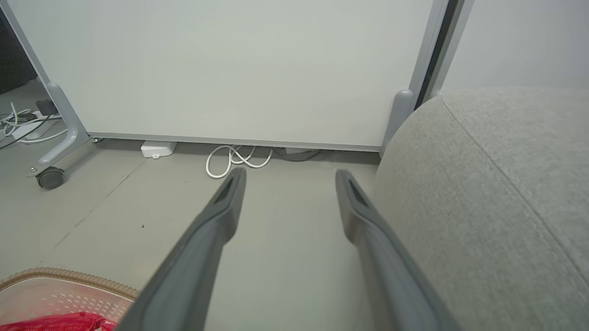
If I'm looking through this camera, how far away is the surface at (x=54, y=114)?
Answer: 0.963 m.
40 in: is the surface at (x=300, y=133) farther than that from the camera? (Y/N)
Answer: N
